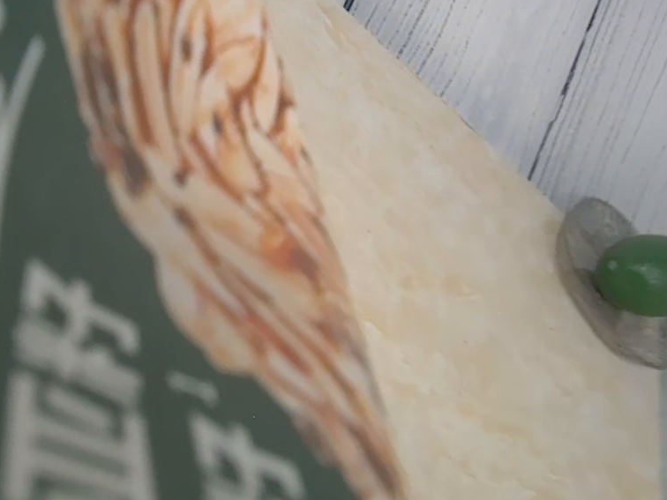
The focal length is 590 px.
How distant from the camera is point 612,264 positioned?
58.1 centimetres

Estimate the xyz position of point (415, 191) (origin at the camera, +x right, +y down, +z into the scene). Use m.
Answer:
(0.053, -0.039, 0.489)

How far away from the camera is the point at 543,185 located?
2.133 ft

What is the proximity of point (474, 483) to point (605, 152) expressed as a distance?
340 millimetres

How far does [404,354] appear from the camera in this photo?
40.4 centimetres

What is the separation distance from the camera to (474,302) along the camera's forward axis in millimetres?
476

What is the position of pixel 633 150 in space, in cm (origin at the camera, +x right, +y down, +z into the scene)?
(23.7, -7.7, 62.3)

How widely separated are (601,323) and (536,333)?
89mm

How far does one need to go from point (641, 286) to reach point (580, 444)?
0.150m

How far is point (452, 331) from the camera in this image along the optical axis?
44.4 centimetres

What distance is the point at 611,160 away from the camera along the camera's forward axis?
63.0 centimetres

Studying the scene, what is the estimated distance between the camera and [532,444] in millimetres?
450

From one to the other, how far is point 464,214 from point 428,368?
14.4 cm

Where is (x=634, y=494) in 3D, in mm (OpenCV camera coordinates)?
(198, 163, 502)

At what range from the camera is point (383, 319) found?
40.5 cm

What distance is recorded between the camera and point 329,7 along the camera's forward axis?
0.521 metres
